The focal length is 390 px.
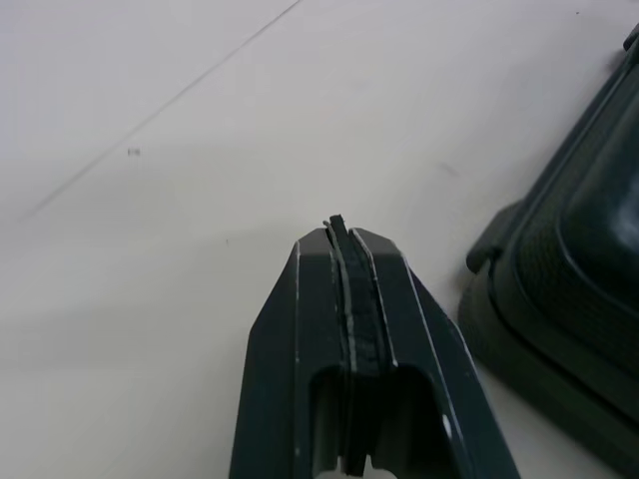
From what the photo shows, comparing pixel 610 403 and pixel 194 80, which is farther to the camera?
pixel 194 80

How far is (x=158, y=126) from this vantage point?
0.479 ft

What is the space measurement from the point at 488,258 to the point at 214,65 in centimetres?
13.8

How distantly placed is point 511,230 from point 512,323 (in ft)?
0.072

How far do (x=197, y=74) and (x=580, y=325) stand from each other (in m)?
0.160

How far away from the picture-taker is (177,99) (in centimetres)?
15.4

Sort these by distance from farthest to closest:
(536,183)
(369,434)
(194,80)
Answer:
(194,80) > (536,183) > (369,434)

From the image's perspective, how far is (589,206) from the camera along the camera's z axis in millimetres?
74

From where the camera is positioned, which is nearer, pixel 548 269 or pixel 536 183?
pixel 548 269

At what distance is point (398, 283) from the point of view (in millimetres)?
66

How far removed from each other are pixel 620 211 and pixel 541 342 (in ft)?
0.098

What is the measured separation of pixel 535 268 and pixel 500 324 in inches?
0.63

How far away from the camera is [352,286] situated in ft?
0.214

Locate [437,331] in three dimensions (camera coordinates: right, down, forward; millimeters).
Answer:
(18, 15, 61)

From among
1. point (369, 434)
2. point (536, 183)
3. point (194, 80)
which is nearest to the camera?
point (369, 434)

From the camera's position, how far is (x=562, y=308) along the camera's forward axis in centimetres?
7.5

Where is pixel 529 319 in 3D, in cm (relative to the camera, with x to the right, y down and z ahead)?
(4.3, 1.7, 8.1)

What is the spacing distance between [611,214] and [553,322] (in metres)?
0.023

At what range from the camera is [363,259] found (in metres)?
0.071

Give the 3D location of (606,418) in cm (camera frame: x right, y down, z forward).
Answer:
(5.9, 3.7, 7.9)

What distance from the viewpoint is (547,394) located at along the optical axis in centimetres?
8.5

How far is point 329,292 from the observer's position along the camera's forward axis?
6.4 cm

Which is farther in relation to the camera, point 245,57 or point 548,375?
point 245,57
